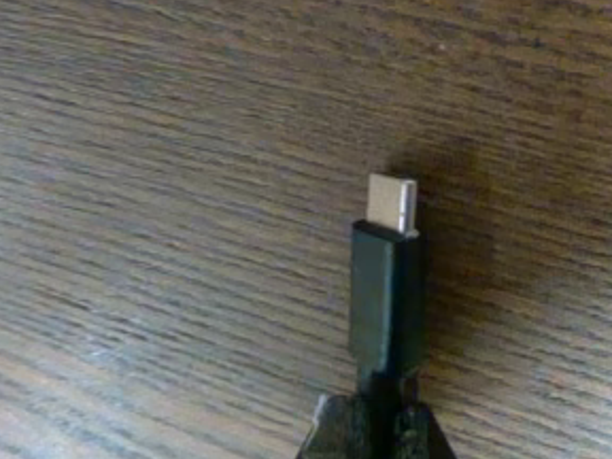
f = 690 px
| camera-to-surface at (x=564, y=358) distance | 3.5 inches |
| which farther the surface at (x=283, y=83) or the surface at (x=11, y=296) | the surface at (x=11, y=296) |
| the surface at (x=483, y=20) depth | 3.2 inches |
| the surface at (x=270, y=247) camera depth | 4.0 inches |
| real distance the surface at (x=564, y=358) to the surface at (x=283, y=83) | 2.1 inches |
